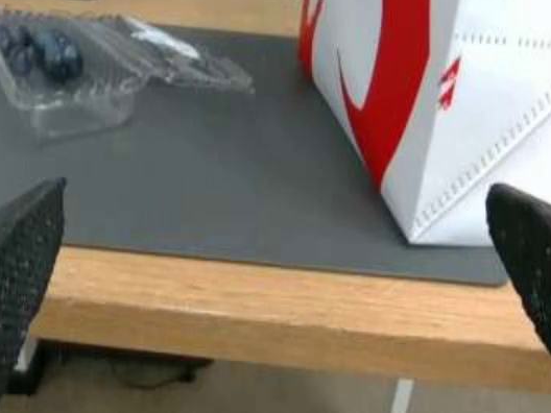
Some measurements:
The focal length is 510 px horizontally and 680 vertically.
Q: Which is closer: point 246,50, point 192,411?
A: point 246,50
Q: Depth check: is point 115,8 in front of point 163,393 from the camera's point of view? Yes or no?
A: yes
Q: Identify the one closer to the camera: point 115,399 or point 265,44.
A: point 265,44
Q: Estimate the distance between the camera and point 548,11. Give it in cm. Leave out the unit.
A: 26.3
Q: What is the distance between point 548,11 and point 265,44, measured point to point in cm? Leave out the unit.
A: 37.1
